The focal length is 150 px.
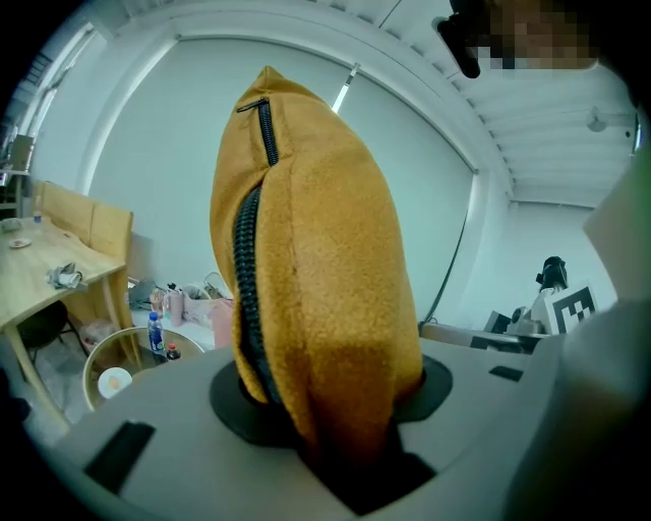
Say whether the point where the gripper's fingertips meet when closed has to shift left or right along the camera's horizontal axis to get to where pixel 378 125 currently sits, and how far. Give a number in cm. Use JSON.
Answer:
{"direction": "right", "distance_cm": 37.2}

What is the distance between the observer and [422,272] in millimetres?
1310

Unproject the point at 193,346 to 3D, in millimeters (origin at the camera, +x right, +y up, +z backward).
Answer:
(-665, -436, -562)

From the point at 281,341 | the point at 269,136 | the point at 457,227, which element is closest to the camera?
the point at 281,341

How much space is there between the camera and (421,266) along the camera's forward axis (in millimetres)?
1288

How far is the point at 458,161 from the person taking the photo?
120.5 cm

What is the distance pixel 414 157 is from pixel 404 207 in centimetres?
45.4

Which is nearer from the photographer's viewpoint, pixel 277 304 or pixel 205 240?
pixel 277 304

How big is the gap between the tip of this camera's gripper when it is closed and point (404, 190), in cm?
125.9

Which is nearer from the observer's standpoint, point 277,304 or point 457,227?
point 277,304

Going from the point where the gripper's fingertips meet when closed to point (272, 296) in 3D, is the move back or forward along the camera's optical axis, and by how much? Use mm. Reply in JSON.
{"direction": "back", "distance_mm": 56}

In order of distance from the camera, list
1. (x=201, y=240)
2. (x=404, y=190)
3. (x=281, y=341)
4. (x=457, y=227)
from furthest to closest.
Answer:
(x=457, y=227), (x=404, y=190), (x=201, y=240), (x=281, y=341)

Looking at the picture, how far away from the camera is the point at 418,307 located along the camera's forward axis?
1419 millimetres

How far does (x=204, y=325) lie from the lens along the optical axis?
742 millimetres

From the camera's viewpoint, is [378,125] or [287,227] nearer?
[287,227]

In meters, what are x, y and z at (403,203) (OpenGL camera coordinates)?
(0.586, 0.435, -1.078)

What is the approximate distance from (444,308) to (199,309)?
2.176m

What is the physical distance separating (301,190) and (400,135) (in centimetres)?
142.6

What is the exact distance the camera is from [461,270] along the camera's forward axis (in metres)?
1.369

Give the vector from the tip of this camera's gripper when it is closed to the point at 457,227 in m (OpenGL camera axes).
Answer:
(1.409, 0.402, -1.259)

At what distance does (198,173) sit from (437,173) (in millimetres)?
1855

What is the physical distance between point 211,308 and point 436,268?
6.242 ft

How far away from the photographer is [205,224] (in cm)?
75.6

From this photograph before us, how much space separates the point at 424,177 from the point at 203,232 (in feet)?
5.539

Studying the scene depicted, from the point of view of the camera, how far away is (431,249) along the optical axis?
1290 mm

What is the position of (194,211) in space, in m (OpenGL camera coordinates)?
(-0.774, 0.282, -0.715)

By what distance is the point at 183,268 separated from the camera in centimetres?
75.7
